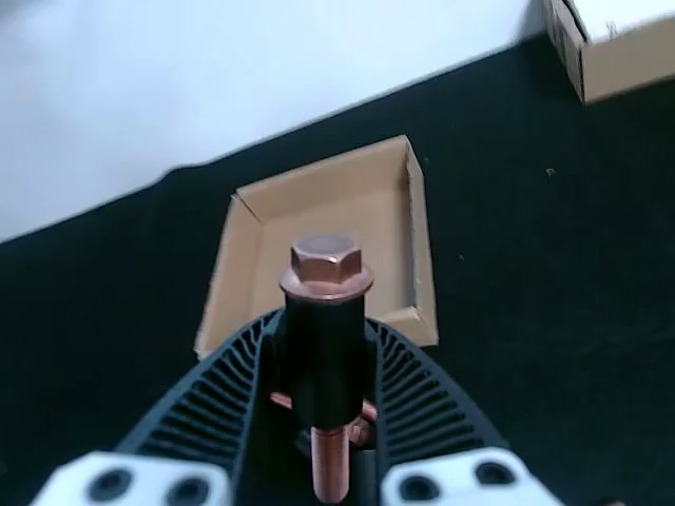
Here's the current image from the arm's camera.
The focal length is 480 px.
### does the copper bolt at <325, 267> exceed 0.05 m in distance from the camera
yes

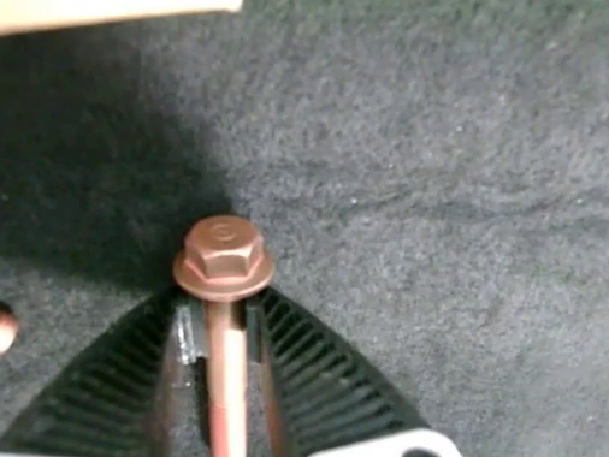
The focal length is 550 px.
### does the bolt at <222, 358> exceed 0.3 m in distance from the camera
no

